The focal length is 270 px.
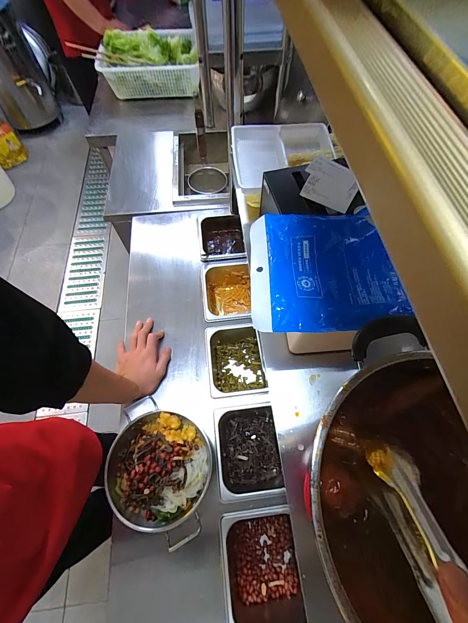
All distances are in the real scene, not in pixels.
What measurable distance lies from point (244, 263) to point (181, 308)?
220 millimetres

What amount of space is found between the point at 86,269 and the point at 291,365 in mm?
1625

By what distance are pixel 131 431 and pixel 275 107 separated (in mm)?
1276

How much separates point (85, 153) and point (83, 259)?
3.308 ft

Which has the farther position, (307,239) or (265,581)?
(265,581)

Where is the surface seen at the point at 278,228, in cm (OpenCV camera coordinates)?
(6.6, -12.1, 39.7)

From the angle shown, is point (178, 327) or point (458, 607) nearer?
point (458, 607)

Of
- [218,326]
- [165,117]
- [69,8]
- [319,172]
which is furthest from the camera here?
[69,8]

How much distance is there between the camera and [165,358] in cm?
62.1

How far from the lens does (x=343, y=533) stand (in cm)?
24.6

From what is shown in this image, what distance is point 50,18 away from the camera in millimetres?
1622

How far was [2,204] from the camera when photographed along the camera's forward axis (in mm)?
1787

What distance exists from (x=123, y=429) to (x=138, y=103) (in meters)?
1.341

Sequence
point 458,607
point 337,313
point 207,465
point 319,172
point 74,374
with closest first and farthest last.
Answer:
point 458,607 < point 337,313 < point 74,374 < point 319,172 < point 207,465

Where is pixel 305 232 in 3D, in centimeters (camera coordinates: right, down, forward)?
(10.3, -11.5, 39.2)

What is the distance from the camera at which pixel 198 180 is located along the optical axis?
100.2cm

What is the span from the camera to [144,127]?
1.142 m

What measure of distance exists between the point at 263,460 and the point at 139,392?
12.28 inches

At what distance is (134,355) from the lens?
617mm

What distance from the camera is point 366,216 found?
398 millimetres

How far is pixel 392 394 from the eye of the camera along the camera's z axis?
29.4 centimetres

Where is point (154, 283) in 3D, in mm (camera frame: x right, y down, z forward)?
(-220, -78, 749)
